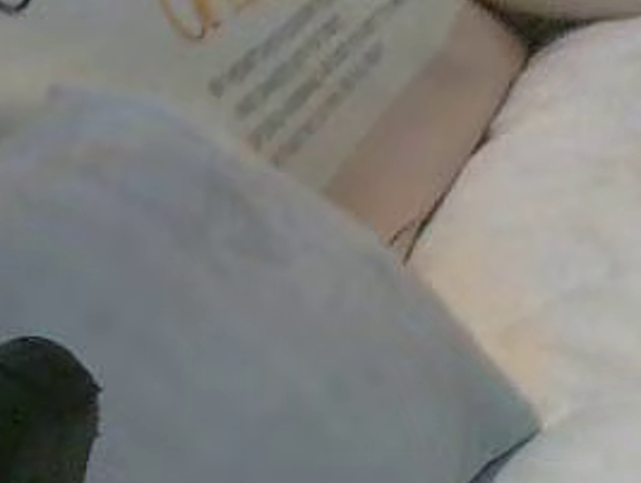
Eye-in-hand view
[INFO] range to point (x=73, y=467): 9.5 centimetres.
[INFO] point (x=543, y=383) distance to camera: 45.3 centimetres.
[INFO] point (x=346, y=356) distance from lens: 33.1 centimetres.
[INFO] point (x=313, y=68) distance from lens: 71.3 centimetres.
